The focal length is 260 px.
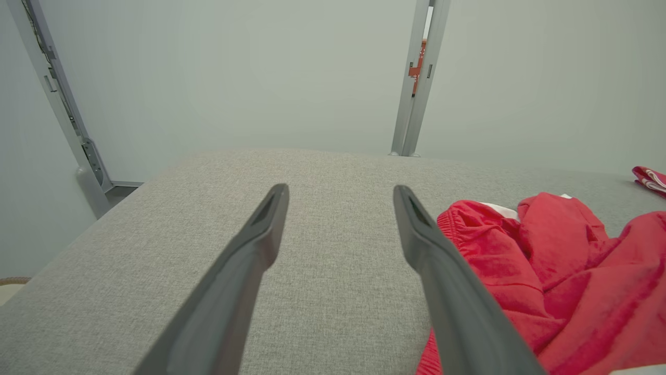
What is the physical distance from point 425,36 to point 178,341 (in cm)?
76.6

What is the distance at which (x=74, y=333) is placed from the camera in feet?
0.597

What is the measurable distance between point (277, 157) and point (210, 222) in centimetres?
17.9

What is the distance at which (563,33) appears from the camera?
0.617m

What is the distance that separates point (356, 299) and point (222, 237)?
6.04 inches

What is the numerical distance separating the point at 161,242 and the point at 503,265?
1.056 feet

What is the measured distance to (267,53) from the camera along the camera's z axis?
666 millimetres

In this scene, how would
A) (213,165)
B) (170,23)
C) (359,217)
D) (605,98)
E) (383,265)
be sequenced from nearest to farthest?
(383,265) → (359,217) → (213,165) → (170,23) → (605,98)

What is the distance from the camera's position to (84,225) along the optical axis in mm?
631

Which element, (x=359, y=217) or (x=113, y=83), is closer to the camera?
(x=359, y=217)

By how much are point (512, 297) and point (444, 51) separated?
2.140 feet

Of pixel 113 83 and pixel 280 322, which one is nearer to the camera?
pixel 280 322

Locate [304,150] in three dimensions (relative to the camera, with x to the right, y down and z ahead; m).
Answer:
(-0.052, -0.052, 0.474)

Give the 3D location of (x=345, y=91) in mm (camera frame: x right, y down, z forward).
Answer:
(36, -245, 713)

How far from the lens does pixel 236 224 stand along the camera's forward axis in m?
0.285

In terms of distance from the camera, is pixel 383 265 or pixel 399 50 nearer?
pixel 383 265

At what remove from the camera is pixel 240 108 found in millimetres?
740

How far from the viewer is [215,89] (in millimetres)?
714

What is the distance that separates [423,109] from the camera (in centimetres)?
73.1

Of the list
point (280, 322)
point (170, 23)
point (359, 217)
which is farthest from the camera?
point (170, 23)

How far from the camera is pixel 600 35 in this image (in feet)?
2.017

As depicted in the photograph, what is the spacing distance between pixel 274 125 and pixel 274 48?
8.33 inches

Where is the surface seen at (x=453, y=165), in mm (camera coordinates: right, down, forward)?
(208, -22, 438)
